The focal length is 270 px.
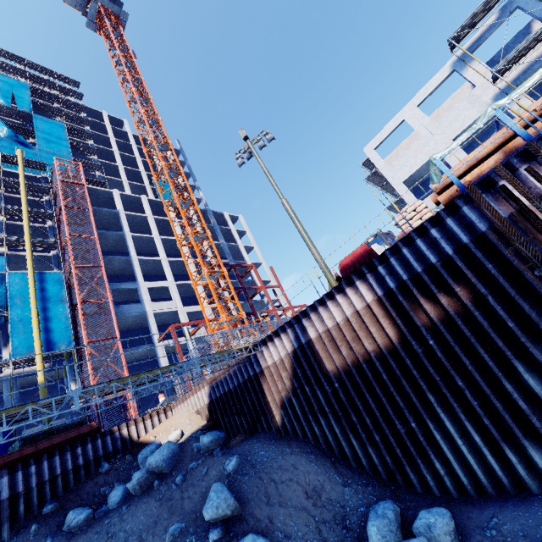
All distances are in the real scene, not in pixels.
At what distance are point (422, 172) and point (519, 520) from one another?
72.9 feet

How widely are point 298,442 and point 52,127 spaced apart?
54709 mm

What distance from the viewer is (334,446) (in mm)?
10789

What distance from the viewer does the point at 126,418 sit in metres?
23.2

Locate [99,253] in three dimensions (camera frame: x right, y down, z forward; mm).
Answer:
(-18253, -1848, 28844)

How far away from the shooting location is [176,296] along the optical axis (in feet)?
115

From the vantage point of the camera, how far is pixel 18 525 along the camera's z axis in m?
12.8

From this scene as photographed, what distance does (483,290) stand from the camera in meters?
7.63

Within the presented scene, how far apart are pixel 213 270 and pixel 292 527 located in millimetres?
20393

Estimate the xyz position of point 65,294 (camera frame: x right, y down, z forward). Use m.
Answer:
(-19.31, 2.19, 25.48)

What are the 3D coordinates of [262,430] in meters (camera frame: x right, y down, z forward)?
(-0.40, 7.98, 13.55)

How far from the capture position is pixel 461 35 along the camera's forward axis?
713 inches

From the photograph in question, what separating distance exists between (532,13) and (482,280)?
67.2ft

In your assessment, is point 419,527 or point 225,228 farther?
point 225,228

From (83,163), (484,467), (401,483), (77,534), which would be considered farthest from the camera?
(83,163)

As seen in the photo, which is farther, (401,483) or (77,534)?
(77,534)

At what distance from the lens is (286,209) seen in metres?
14.1

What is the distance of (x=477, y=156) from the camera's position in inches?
331

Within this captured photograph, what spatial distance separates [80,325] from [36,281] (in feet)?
17.9

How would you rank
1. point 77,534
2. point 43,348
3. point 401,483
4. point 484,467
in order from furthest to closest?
point 43,348 > point 77,534 > point 401,483 > point 484,467

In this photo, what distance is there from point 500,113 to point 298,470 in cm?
1367

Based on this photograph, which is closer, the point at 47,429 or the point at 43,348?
the point at 47,429

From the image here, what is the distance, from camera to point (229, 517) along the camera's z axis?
9375 millimetres
